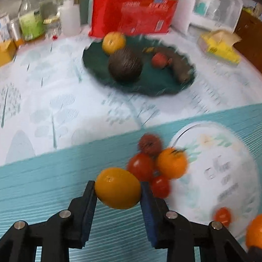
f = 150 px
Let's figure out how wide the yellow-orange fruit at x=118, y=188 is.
32 millimetres
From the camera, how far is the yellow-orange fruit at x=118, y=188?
98 millimetres
